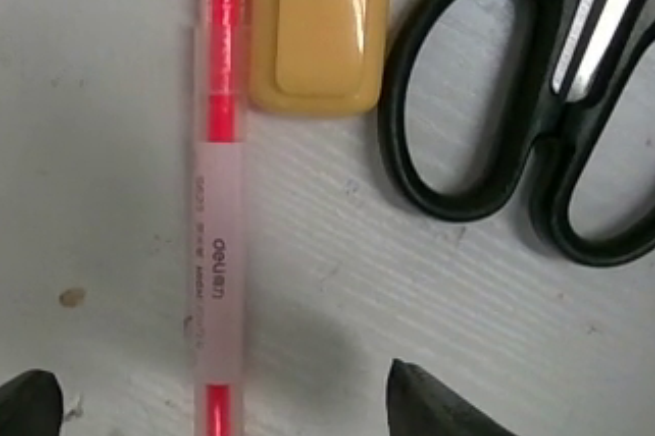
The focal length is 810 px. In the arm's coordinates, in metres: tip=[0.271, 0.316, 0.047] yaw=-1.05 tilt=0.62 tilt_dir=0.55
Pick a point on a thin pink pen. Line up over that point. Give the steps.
Thin pink pen: pixel (219, 225)
Going straight down, the gripper lands at: (227, 358)
Offset right in the picture ≈ 0.000 m
Offset up in the picture ≈ 0.028 m
Picture right, in the arm's axes = (cos(yaw), sin(yaw)) = (cos(-1.05), sin(-1.05)) = (0.498, -0.867)
Picture up, in the arm's axes = (-sin(yaw), cos(yaw)) = (0.867, 0.498)
Move = offset right × picture right + offset up × picture up = 0.000 × (0.498, -0.867) + 0.028 × (0.867, 0.498) = (0.024, 0.014) m
Goal = tip + move = (0.271, 0.316) + (0.024, 0.014) = (0.295, 0.330) m
Distance to move = √(0.024² + 0.014²) = 0.028 m
Lined up before moving (within 0.02 m)? 0.028 ≥ 0.02, so no
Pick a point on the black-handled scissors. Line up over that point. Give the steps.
Black-handled scissors: pixel (574, 72)
Going straight down, the gripper lands at: (227, 358)
Offset right in the picture ≈ 0.064 m
Offset up in the picture ≈ 0.055 m
Picture right, in the arm's axes = (cos(yaw), sin(yaw)) = (cos(-1.05), sin(-1.05)) = (0.498, -0.867)
Picture up, in the arm's axes = (-sin(yaw), cos(yaw)) = (0.867, 0.498)
Move = offset right × picture right + offset up × picture up = 0.064 × (0.498, -0.867) + 0.055 × (0.867, 0.498) = (0.080, -0.028) m
Goal = tip + move = (0.271, 0.316) + (0.080, -0.028) = (0.351, 0.288) m
Distance to move = √(0.080² + (-0.028)²) = 0.085 m
Lined up before moving (within 0.02 m)? 0.085 ≥ 0.02, so no
